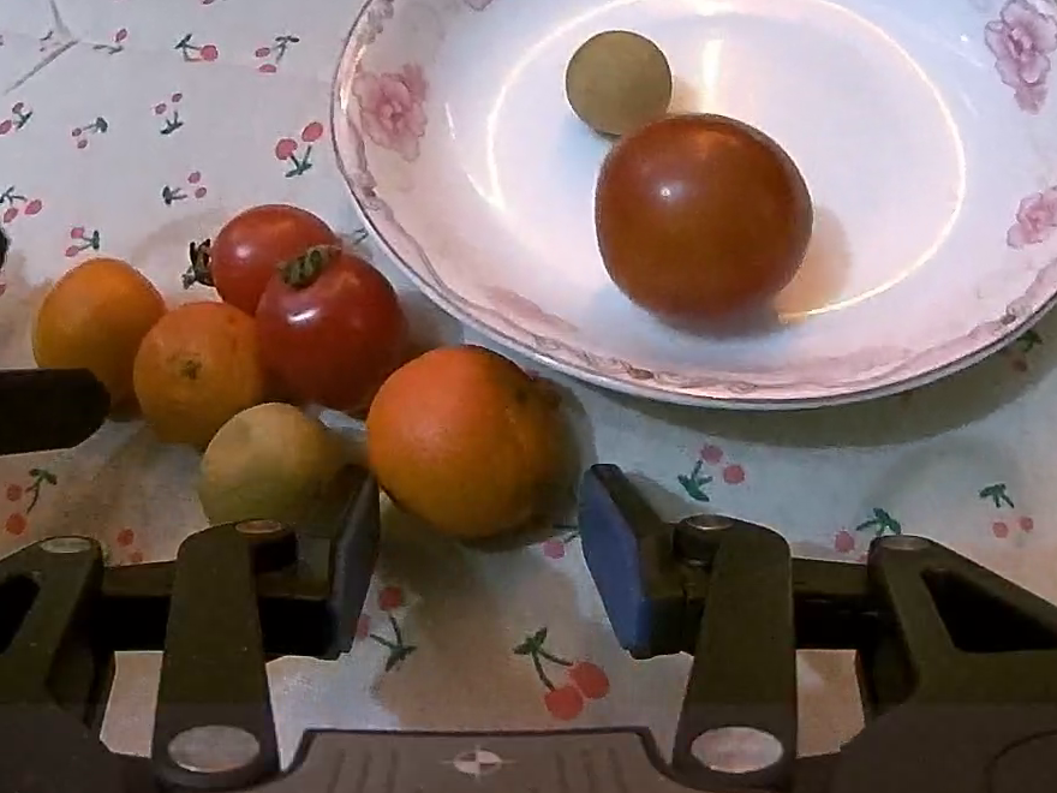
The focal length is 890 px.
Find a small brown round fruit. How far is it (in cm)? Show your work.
Location: (619, 84)
Endpoints: (572, 107), (664, 56)
Apparent size = sqrt((664 - 572)^2 + (107 - 56)^2) = 105 px
True size ≈ 2.5 cm
Distance from the camera = focal length * true size / apparent size = 890 * 2.5 / 105 = 21.2 cm
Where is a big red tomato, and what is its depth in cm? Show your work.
Location: (703, 218)
Endpoints: (604, 160), (793, 277)
Apparent size = sqrt((793 - 604)^2 + (277 - 160)^2) = 222 px
True size ≈ 4.4 cm
Distance from the camera = focal length * true size / apparent size = 890 * 4.4 / 222 = 17.6 cm
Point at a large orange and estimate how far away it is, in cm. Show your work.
Location: (469, 442)
Endpoints: (422, 522), (518, 368)
Apparent size = sqrt((518 - 422)^2 + (522 - 368)^2) = 181 px
True size ≈ 3.2 cm
Distance from the camera = focal length * true size / apparent size = 890 * 3.2 / 181 = 15.7 cm
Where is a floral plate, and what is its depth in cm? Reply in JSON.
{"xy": [390, 97], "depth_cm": 21.2}
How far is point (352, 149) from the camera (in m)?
0.191
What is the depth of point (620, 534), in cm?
10.8
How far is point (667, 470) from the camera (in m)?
0.170
